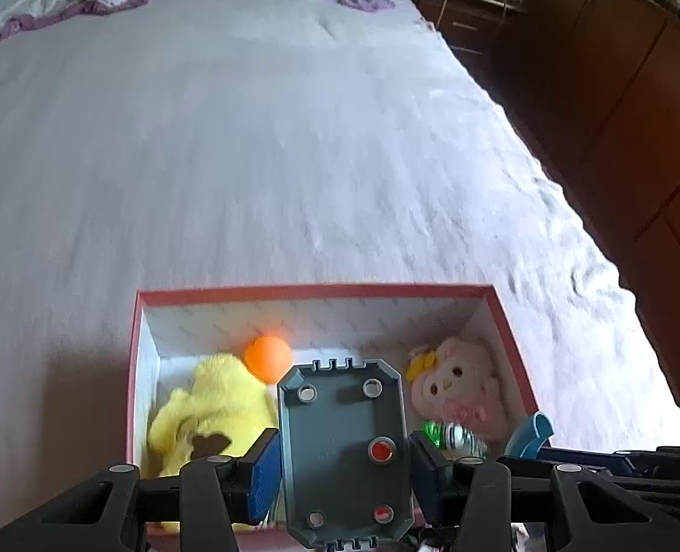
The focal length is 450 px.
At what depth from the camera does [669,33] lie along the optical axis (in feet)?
3.11

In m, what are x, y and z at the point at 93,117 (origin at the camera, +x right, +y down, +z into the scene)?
(-0.373, -0.254, 0.580)

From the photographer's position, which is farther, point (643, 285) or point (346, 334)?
point (643, 285)

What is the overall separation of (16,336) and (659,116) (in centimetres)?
158.2

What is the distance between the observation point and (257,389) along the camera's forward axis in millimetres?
321

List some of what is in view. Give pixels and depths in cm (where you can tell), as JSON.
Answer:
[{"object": "bed cover", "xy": [248, 165], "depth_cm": 55.0}, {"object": "yellow plush dog", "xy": [213, 409]}, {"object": "grey plastic plate", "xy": [342, 451], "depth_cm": 14.2}, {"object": "orange ball", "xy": [267, 358], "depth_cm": 34.5}, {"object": "pink plush", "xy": [455, 385], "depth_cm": 34.0}, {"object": "red box", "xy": [136, 379], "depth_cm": 26.6}]

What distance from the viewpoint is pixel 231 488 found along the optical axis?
0.10 m

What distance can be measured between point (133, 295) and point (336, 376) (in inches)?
12.45

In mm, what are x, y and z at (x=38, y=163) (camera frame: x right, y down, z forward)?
(-412, -169, 502)

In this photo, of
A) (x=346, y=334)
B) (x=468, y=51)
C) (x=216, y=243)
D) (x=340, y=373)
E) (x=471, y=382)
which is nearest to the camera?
(x=340, y=373)

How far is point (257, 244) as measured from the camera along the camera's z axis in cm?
46.9

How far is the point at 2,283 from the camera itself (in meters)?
0.38

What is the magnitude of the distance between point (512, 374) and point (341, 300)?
0.477 ft

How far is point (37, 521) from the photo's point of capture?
60 millimetres

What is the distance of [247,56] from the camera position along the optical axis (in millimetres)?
759

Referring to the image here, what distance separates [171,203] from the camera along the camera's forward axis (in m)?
0.49

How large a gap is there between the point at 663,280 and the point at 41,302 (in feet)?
4.84

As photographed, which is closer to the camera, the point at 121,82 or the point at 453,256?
the point at 453,256
